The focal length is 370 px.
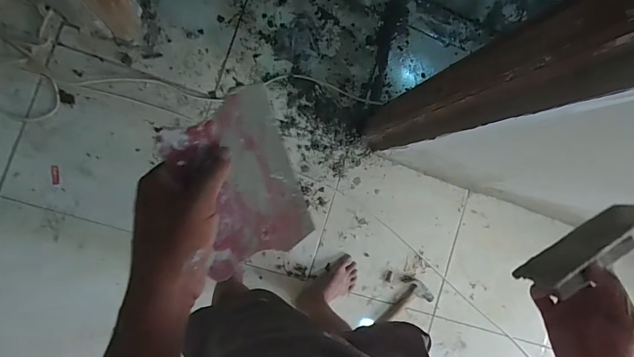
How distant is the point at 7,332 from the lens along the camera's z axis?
44.84 inches

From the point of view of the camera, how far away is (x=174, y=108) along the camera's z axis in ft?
3.87

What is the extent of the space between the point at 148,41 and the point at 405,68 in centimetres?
83.9

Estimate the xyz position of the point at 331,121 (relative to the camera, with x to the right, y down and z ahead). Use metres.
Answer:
(0.051, -0.192, 1.267)

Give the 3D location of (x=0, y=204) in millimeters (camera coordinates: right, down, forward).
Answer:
(-896, 72, 1083)

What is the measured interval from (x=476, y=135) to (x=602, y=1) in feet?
3.06

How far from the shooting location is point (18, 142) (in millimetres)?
1097

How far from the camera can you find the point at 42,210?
1.11 metres

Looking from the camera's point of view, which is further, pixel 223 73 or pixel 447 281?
pixel 447 281

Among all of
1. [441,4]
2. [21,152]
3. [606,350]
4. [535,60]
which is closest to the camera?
[606,350]

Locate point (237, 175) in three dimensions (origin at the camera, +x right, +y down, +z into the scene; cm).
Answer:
(-7.5, -0.3, 35.7)

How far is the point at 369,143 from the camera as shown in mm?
1270

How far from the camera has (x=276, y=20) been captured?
1223mm

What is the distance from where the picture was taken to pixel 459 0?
1.30m

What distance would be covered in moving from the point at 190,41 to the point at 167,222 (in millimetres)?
1039

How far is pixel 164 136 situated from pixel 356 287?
1092mm

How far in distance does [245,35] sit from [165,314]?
1097mm

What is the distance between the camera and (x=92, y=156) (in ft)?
3.72

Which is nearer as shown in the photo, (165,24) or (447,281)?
(165,24)

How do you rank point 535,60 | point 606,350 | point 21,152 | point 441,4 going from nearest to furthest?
point 606,350
point 535,60
point 21,152
point 441,4

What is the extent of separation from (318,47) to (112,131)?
69.8 cm

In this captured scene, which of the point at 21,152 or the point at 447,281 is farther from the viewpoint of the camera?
the point at 447,281

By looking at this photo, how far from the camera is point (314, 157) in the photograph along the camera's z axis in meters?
1.26
